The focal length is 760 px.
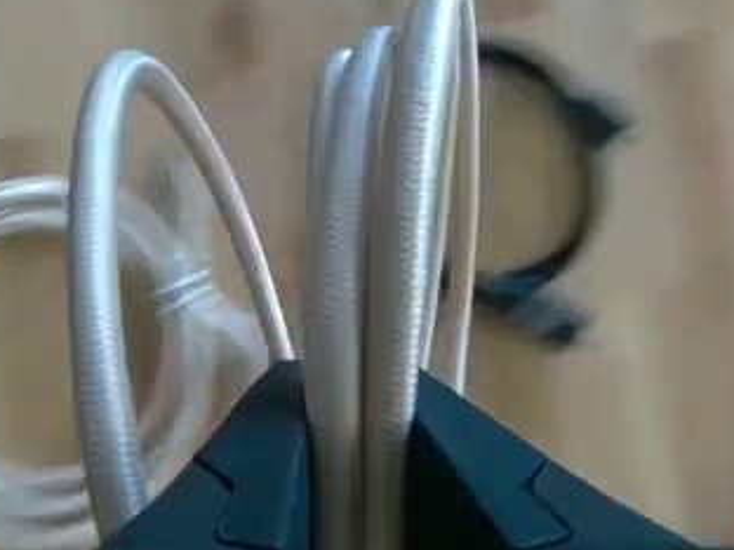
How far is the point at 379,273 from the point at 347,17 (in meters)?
0.298

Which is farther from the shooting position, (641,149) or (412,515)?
(641,149)

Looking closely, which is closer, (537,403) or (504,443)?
(504,443)

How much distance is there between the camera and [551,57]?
1.246ft

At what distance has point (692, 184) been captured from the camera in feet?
1.266

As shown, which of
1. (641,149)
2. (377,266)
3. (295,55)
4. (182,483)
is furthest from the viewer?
(641,149)

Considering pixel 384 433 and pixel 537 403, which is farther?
pixel 537 403

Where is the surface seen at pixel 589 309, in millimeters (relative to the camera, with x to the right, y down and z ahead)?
(102, 16, 367)

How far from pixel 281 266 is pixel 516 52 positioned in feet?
0.501

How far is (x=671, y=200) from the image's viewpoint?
1.255 ft

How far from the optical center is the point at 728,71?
397 mm

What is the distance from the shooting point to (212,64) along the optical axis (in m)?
0.345

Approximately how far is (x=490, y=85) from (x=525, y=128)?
0.086ft

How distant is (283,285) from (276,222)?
1.15 inches

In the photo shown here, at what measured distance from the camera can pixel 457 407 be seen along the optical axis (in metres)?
0.090

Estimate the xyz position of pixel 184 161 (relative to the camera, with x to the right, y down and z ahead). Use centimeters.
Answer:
(-8.3, -5.2, 33.6)

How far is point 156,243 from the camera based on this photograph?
0.329 m

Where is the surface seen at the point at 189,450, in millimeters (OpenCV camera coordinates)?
(-77, 76, 323)

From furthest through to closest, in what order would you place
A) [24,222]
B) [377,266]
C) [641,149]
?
1. [641,149]
2. [24,222]
3. [377,266]

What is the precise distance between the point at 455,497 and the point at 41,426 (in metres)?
0.281

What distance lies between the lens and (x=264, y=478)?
0.070 m

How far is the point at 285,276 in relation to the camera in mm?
339

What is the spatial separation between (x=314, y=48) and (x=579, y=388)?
0.200 metres
